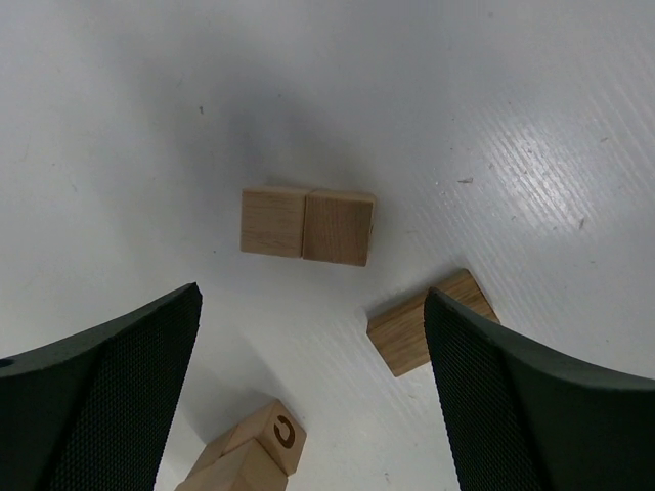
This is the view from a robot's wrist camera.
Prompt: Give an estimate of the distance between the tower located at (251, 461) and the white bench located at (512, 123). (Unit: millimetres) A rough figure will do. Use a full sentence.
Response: The distance from the tower located at (251, 461) to the white bench located at (512, 123) is 205mm.

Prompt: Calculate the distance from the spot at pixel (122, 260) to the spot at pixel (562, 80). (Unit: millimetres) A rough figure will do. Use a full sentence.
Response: The segment joining the spot at pixel (122, 260) and the spot at pixel (562, 80) has a length of 244mm.

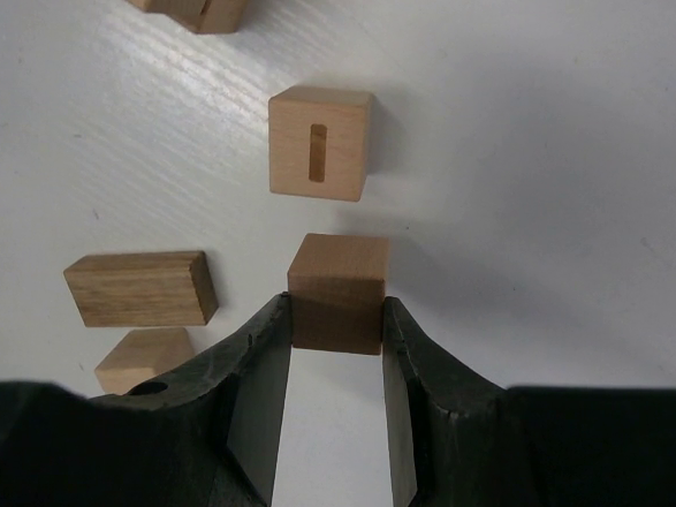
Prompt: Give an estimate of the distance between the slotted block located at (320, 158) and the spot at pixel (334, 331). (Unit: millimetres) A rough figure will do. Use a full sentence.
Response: The distance from the slotted block located at (320, 158) to the spot at pixel (334, 331) is 54mm.

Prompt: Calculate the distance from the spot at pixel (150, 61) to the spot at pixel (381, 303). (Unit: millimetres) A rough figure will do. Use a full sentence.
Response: The segment joining the spot at pixel (150, 61) and the spot at pixel (381, 303) has a length of 120mm.

